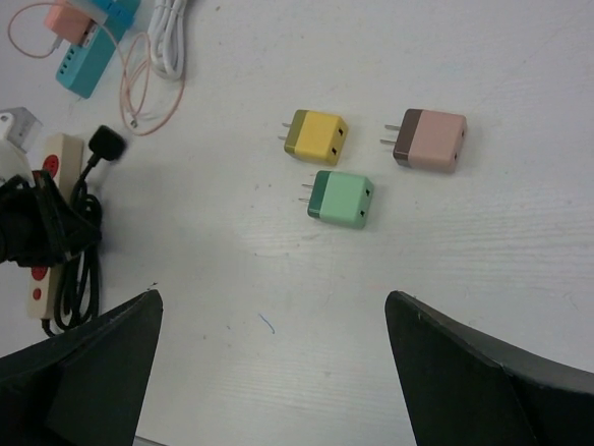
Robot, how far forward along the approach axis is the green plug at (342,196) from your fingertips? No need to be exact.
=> Around 6 in to go.
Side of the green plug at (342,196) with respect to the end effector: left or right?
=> Should be right.
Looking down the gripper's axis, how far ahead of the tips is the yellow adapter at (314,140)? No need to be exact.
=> Estimated 8 in.
